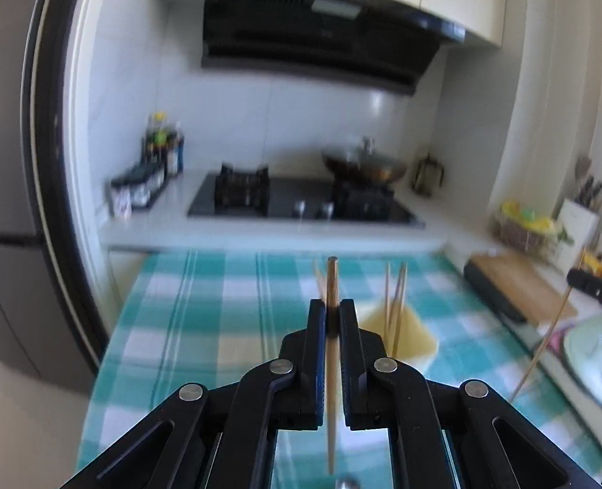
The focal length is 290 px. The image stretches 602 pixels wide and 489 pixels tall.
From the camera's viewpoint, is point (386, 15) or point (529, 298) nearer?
point (529, 298)

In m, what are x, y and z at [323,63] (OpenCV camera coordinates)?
(0.073, -0.679, 0.946)

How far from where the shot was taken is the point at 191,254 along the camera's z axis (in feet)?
2.340

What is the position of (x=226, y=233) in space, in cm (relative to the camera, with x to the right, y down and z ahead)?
(-18.8, -2.6, 72.0)

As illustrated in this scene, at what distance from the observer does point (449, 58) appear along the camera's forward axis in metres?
1.030

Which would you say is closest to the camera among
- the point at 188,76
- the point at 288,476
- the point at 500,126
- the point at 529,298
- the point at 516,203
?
the point at 288,476

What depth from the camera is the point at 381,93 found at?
112.2cm

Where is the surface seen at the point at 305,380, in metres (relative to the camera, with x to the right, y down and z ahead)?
(0.001, 0.037, 0.074)

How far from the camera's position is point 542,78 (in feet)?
2.190

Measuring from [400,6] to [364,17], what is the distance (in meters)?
0.149

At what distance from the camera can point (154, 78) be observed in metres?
0.904

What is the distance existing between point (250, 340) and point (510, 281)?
2.110ft

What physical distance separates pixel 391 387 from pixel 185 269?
66.5cm

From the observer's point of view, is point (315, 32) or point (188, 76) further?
point (188, 76)

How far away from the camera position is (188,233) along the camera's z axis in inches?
27.52

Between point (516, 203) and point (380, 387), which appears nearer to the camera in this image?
point (380, 387)

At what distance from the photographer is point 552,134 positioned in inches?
28.08

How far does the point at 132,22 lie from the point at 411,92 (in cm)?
108.7

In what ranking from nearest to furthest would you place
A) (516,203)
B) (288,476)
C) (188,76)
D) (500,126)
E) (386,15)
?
(288,476) → (386,15) → (500,126) → (516,203) → (188,76)

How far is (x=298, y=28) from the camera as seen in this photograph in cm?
80.9

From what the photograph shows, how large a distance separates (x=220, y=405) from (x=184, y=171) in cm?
121.2

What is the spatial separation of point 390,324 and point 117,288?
75.7 cm

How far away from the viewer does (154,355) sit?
434mm
